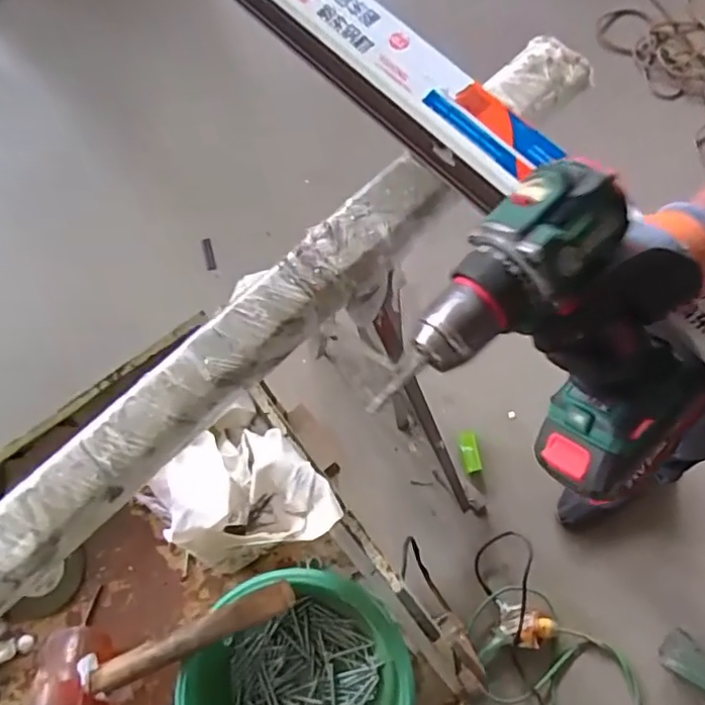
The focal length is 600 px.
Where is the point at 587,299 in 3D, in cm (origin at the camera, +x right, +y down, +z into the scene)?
(13.5, -2.9, 33.3)

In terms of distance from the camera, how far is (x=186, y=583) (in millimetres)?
674

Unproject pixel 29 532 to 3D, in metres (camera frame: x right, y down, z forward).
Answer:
(-0.245, 0.140, 0.469)

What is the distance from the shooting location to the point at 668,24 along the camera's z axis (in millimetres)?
1596

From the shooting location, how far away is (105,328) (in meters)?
1.948

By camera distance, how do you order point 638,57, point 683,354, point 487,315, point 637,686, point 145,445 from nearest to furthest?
1. point 487,315
2. point 683,354
3. point 145,445
4. point 637,686
5. point 638,57

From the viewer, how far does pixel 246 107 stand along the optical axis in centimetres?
174.4

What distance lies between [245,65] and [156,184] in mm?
478

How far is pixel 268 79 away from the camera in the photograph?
165.0 cm

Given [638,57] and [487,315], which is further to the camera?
[638,57]

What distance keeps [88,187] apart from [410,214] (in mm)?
1671

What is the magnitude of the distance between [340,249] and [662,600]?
1070 millimetres

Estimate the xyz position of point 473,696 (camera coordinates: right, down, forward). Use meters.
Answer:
(0.125, 0.353, 0.575)

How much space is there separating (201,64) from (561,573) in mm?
1539

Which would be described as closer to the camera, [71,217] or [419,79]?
[419,79]

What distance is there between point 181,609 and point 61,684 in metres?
0.128

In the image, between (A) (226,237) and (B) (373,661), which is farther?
(A) (226,237)

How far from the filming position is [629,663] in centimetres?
110.7

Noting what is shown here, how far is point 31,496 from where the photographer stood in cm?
48.3

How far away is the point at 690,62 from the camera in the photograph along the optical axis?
154.2 centimetres

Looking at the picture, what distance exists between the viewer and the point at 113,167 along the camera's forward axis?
6.146ft

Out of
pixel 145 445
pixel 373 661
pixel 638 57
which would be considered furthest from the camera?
pixel 638 57

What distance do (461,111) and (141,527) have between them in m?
0.558
